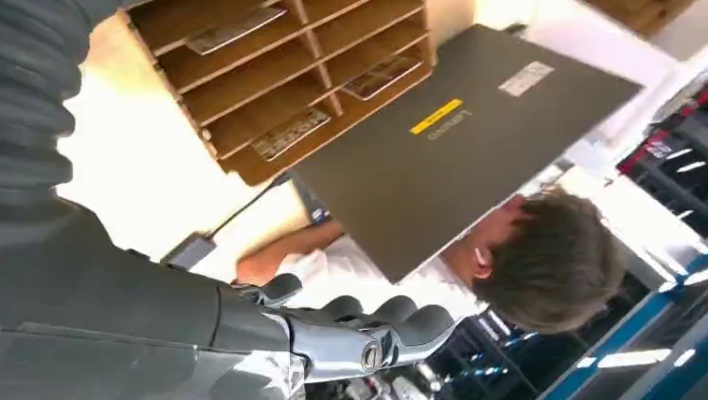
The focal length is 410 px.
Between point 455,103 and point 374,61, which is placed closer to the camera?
point 374,61

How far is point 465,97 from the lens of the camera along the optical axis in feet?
1.646

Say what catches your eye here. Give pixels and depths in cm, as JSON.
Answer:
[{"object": "cards", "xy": [235, 29], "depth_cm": 23.4}]

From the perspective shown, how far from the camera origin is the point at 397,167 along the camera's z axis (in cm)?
46.1

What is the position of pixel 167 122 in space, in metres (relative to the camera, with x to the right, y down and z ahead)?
(-0.180, -0.075, 0.388)

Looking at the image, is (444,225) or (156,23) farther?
(444,225)

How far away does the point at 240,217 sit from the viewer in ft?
1.948

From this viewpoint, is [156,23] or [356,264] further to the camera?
[356,264]

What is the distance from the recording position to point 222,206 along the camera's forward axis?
0.552m

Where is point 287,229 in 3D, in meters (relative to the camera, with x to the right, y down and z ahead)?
(-0.118, 0.052, 0.715)

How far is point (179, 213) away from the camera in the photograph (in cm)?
50.1

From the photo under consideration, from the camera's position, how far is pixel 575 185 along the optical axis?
286.5cm

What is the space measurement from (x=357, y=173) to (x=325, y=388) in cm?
181.6

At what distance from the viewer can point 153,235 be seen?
0.501m

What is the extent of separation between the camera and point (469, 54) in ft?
1.801

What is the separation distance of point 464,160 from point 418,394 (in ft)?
12.770

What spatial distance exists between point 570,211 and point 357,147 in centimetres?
33.3

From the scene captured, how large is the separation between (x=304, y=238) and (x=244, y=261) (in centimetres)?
11.0
